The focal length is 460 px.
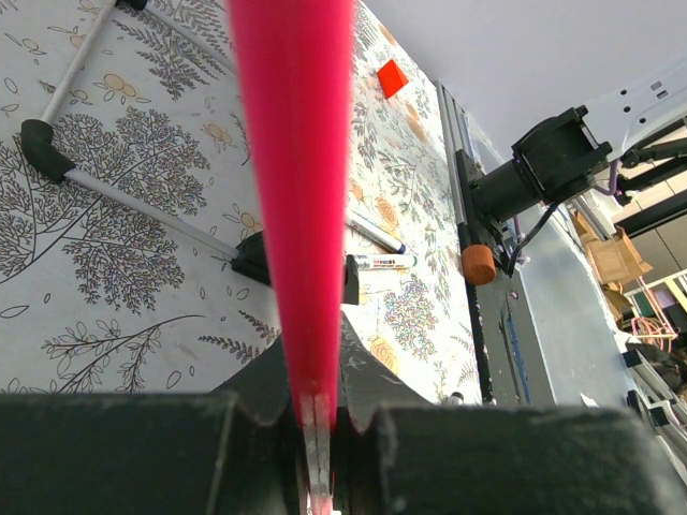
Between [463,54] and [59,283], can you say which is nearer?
[59,283]

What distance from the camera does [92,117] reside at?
0.676 feet

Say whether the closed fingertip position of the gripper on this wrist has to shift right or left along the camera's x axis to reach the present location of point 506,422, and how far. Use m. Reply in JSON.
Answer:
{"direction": "right", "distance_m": 0.019}

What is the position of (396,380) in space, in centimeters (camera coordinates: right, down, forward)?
(1.0, 2.3, 8.8)

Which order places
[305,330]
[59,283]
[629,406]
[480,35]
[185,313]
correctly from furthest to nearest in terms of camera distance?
[480,35], [629,406], [185,313], [59,283], [305,330]

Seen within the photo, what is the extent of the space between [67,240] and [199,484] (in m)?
0.171

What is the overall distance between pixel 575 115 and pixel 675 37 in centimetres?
41.9

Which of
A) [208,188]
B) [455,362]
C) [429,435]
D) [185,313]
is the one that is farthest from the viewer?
[455,362]

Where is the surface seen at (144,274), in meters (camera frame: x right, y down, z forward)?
(-0.083, 0.007, 0.187)

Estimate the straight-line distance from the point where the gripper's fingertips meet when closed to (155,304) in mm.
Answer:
78

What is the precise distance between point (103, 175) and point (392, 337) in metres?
0.196

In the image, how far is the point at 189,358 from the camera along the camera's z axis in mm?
185

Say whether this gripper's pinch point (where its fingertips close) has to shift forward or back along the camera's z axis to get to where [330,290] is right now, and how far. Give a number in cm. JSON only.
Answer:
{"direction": "back", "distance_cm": 9.1}

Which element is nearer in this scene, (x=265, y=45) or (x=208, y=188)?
(x=265, y=45)

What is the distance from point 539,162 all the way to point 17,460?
0.555 meters

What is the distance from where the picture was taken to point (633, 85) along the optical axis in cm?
46.6

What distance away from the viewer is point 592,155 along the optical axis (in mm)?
486

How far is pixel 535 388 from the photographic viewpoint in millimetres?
438

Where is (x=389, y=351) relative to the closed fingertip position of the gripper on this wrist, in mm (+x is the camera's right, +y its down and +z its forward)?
(37, 40, 146)

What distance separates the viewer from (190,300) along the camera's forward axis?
199 mm

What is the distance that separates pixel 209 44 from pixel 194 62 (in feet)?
0.104

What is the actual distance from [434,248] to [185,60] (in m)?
0.261

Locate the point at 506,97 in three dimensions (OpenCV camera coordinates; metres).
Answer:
(0.288, -0.284, 0.828)

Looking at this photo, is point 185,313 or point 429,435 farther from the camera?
point 185,313

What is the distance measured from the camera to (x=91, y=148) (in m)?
0.198

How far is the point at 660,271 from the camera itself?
4.049 m

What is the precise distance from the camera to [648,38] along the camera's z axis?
74.3 centimetres
